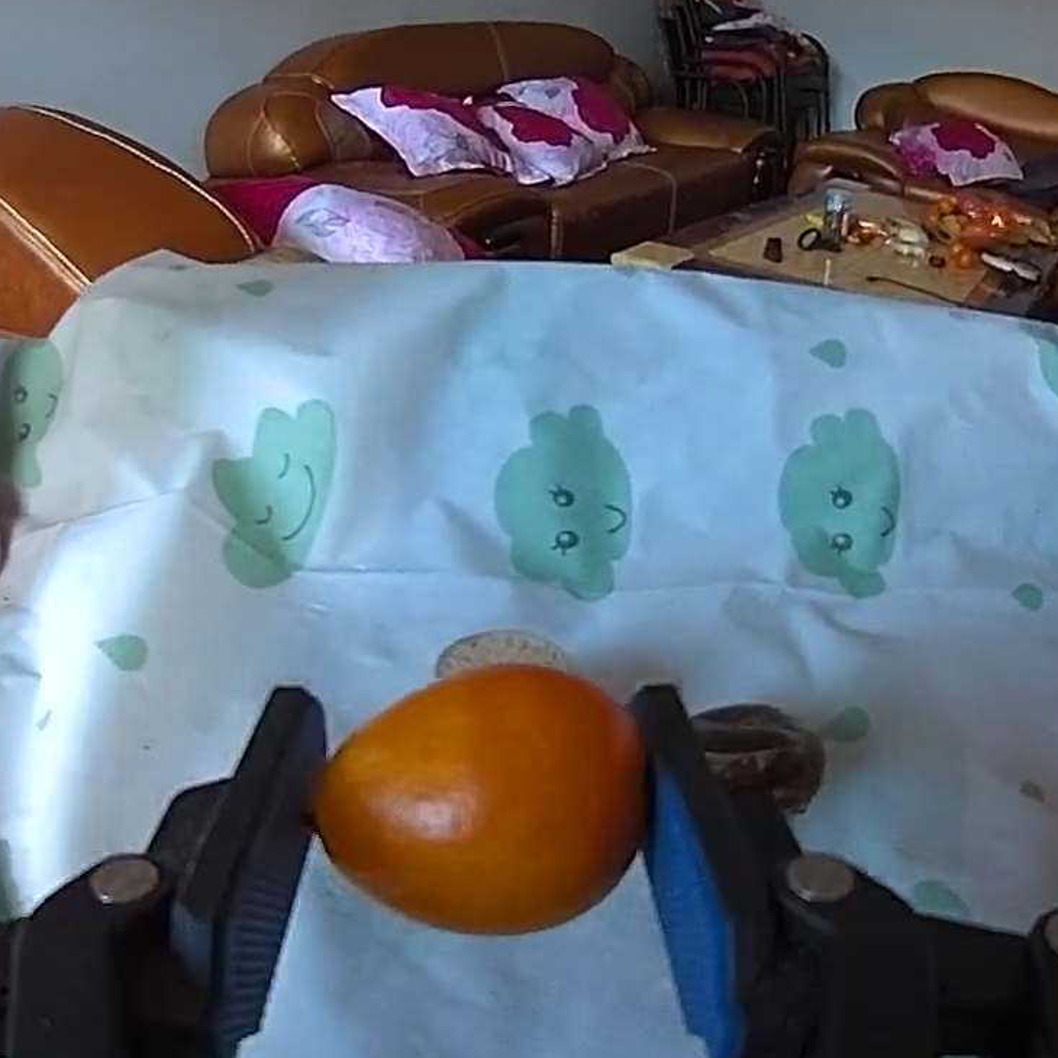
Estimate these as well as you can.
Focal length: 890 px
<question>How far from the camera would you say the orange fruit at (484, 807) is?
(A) 14.1 cm
(B) 9.1 cm</question>
<answer>B</answer>
<question>For my lab report, what is the width of the orange fruit at (484, 807)?
(A) 3.8 cm
(B) 2.1 cm</question>
<answer>A</answer>
